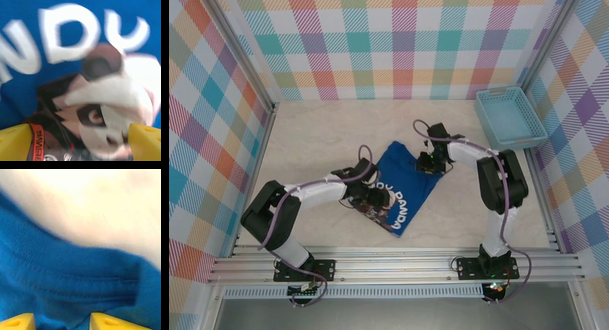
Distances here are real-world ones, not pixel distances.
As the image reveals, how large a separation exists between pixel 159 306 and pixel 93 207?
51mm

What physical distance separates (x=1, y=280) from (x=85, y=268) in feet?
0.155

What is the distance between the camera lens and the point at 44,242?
0.092 m

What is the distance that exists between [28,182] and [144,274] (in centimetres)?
7.1

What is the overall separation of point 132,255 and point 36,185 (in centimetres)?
5.7

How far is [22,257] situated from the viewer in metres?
0.092

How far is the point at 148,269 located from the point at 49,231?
0.050 meters

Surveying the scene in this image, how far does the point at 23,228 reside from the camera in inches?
3.60

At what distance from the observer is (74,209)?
9.3cm

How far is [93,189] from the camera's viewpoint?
88mm

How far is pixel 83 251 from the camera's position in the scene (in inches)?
3.52

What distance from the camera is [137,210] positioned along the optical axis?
86 mm

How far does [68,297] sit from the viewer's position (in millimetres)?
91

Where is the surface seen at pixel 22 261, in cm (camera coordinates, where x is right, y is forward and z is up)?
(-2.9, 9.2, -0.6)

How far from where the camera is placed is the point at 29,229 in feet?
0.301

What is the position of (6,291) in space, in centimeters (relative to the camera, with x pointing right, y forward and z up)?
(-4.0, 10.0, -2.3)

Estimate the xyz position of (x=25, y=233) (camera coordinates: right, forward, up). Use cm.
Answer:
(-2.7, 9.2, 0.8)

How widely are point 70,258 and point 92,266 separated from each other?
1.1 cm
